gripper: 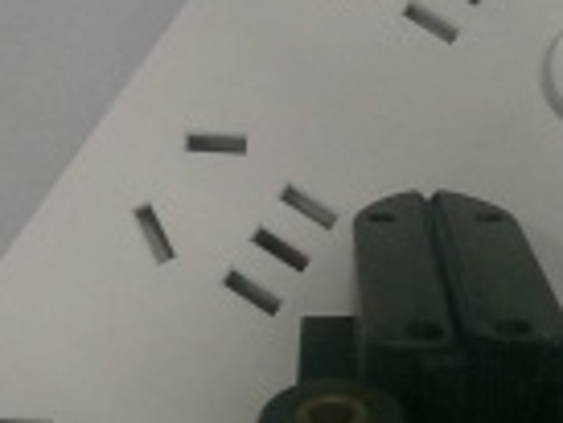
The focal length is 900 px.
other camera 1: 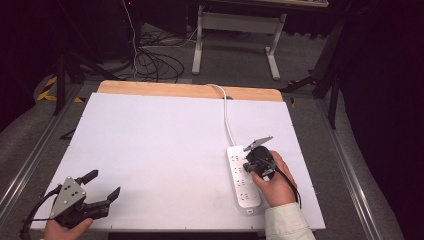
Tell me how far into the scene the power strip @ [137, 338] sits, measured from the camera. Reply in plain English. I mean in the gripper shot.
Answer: The camera depth at the power strip @ [137, 338] is 4.3 inches.
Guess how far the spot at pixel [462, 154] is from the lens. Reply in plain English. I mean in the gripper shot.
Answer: The distance from the camera to the spot at pixel [462, 154] is 4.5 inches.
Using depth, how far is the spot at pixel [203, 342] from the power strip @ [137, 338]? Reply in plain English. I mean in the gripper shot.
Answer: The spot at pixel [203, 342] and the power strip @ [137, 338] sit about 0.3 inches from each other.
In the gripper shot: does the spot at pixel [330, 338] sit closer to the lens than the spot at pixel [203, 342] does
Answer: Yes
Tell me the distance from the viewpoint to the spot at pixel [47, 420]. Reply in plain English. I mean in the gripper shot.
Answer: Along the camera's viewing axis, the spot at pixel [47, 420] is 4.3 inches out.
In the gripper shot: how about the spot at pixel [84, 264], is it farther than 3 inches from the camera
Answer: Yes
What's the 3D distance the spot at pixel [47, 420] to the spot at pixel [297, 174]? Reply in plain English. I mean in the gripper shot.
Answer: Measured in 3D, the distance from the spot at pixel [47, 420] to the spot at pixel [297, 174] is 1.7 inches.
